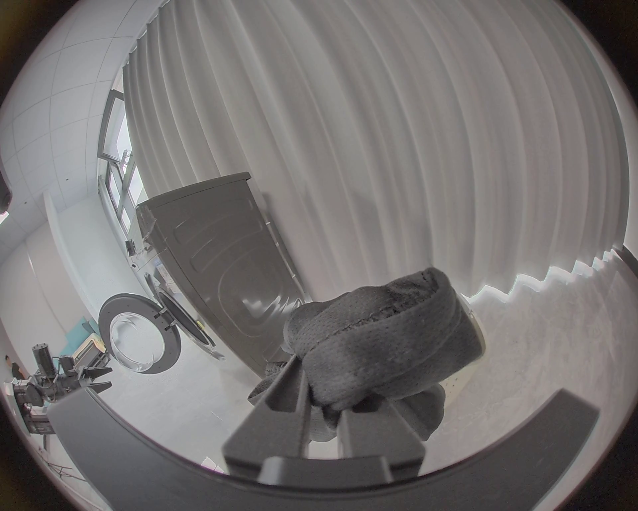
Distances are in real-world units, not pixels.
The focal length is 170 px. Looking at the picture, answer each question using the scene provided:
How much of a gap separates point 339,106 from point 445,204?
0.520 m

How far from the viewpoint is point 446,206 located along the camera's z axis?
21.72 inches

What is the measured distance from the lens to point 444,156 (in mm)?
489

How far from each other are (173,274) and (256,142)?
2.074 ft

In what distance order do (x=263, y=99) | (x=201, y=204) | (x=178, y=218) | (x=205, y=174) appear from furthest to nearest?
(x=205, y=174)
(x=263, y=99)
(x=201, y=204)
(x=178, y=218)

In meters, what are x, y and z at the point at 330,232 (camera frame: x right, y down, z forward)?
(0.048, -0.098, 0.743)

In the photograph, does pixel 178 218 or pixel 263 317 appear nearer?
pixel 178 218

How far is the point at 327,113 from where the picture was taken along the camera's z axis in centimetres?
54.8

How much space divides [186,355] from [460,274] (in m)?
1.882

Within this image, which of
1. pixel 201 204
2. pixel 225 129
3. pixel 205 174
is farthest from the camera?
pixel 205 174

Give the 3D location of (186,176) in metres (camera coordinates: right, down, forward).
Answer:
(-0.801, -0.472, 0.827)

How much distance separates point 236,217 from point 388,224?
21.87 inches

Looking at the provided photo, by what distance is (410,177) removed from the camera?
0.561 metres

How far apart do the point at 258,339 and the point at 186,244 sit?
0.364 meters

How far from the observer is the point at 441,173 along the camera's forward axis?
50.4 cm

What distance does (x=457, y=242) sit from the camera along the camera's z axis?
0.622m

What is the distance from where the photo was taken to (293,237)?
0.836 metres

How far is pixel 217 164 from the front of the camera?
71.8cm

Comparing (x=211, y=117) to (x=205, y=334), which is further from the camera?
(x=211, y=117)

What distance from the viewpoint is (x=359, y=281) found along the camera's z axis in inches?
34.81

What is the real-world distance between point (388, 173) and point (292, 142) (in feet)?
1.243

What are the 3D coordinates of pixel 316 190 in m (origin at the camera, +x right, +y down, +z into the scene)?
(-0.011, -0.257, 0.668)
